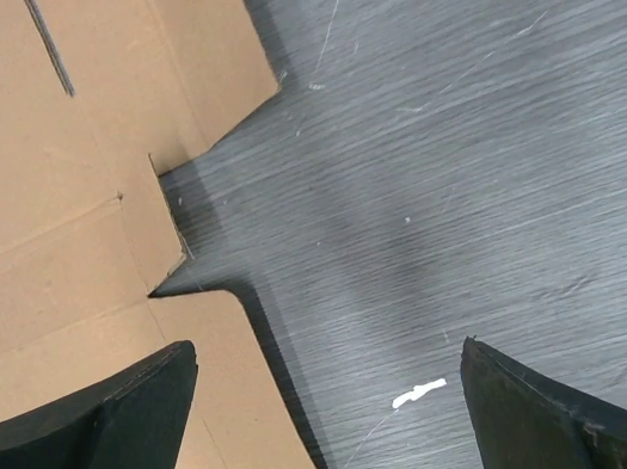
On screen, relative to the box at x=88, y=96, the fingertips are lower.
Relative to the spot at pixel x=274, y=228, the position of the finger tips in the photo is lower.
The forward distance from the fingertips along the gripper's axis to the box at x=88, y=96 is 165 mm.
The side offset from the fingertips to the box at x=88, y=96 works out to 131 mm left.
